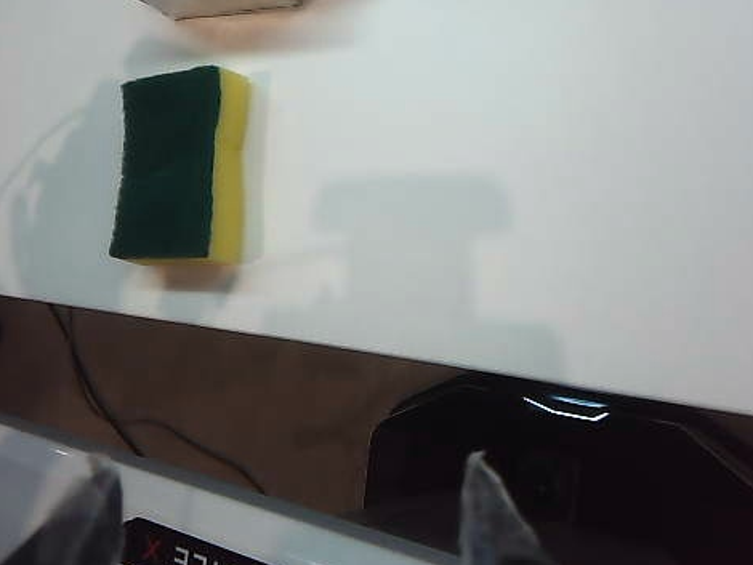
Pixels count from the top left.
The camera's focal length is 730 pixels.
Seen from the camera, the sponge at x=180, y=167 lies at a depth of 38.5cm.
